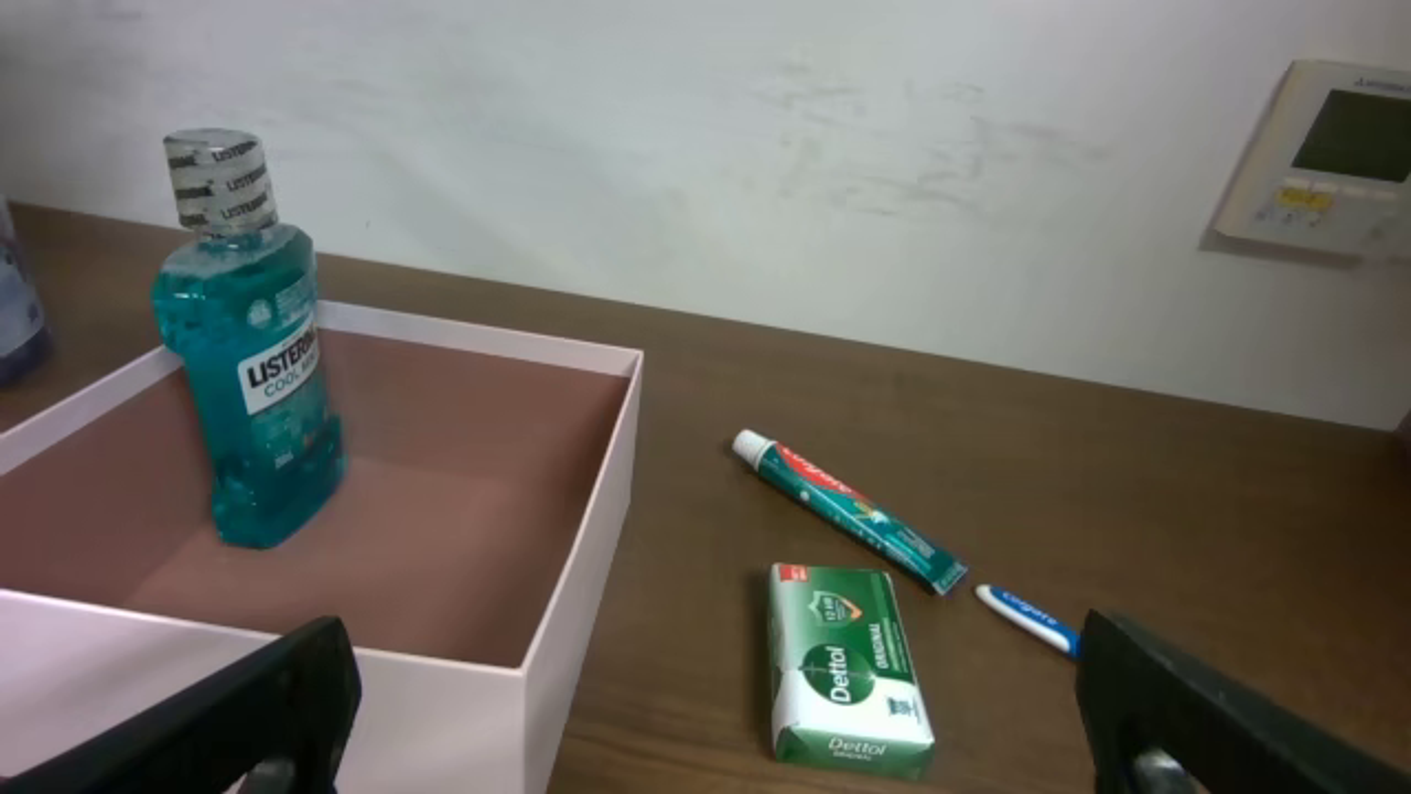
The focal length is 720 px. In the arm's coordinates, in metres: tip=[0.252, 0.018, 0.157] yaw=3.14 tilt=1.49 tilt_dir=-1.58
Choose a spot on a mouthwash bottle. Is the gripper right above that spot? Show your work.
Mouthwash bottle: pixel (232, 290)
Going straight down, the gripper lands: below the picture
Gap right in the picture ≈ -0.172 m
Gap up in the picture ≈ 0.184 m
Picture right, in the arm's axes = (cos(yaw), sin(yaw)) = (cos(3.14), sin(3.14)) = (-1.000, 0.002)
Picture up, in the arm's axes = (-sin(yaw), cos(yaw)) = (-0.002, -1.000)
Move = gap right * picture right + gap up * picture up = -0.172 * (-1.000, 0.002) + 0.184 * (-0.002, -1.000) = (0.172, -0.184) m
Goal = tip + move = (0.252, 0.018) + (0.172, -0.184) = (0.424, -0.166) m
Distance to move = sqrt(0.172^2 + (-0.184)^2) = 0.252 m
Lined up (within 0.02 m)? 0.252 >= 0.02, so no
